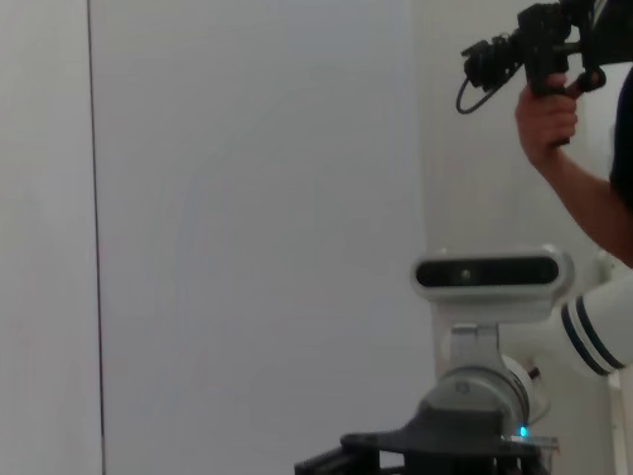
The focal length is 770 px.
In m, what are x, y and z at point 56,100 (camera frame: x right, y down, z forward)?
(-0.281, -0.149, 0.822)

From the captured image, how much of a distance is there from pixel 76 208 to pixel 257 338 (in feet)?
0.81

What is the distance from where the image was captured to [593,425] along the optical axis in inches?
59.96

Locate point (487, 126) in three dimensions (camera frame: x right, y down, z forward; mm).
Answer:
(340, -222, 1558)

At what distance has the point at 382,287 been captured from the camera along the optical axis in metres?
0.83

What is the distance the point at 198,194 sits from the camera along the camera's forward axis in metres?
0.87

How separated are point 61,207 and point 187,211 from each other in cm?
13.8

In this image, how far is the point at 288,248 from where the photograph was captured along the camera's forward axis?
0.85 metres

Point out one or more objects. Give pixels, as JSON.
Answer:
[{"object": "person", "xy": [629, 185]}]

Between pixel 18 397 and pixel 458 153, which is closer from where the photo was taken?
pixel 18 397

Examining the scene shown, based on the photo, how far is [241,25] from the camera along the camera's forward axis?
2.873ft

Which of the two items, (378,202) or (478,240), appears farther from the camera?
(478,240)

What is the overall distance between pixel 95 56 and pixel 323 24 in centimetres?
27.0

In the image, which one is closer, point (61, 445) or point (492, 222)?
point (61, 445)

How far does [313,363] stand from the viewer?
2.742 ft

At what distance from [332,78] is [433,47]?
78.4cm

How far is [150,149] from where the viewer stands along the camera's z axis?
2.896ft

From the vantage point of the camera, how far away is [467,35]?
5.157 ft
